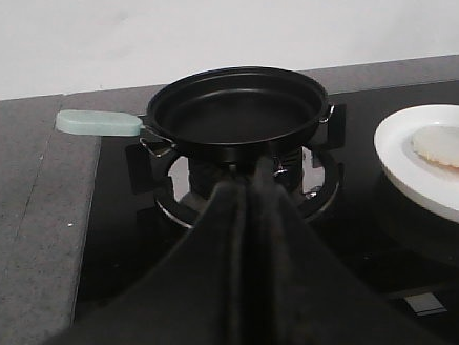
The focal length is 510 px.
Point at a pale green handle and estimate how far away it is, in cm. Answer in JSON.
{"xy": [70, 121], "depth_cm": 38.1}
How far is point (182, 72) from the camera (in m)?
0.74
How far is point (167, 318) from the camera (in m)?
0.06
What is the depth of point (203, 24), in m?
0.71
